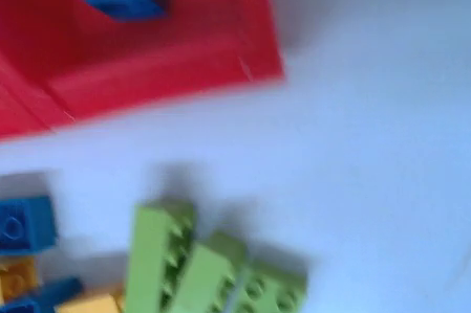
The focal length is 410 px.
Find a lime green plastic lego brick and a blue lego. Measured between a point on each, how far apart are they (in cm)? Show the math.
Lime green plastic lego brick: pixel (208, 277), depth ≈ 19.8 cm
Blue lego: pixel (13, 225), depth ≈ 24.2 cm
Gap in the image plane ≈ 11.7 cm
Depth gap = 24.2 - 19.8 = 4.4 cm
Distance = √(gap in the image plane² + depth gap²) = √(11.7² + 4.4²) = 12.5 cm
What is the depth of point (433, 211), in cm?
19.5
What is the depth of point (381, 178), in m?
0.199
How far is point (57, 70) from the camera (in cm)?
20.1
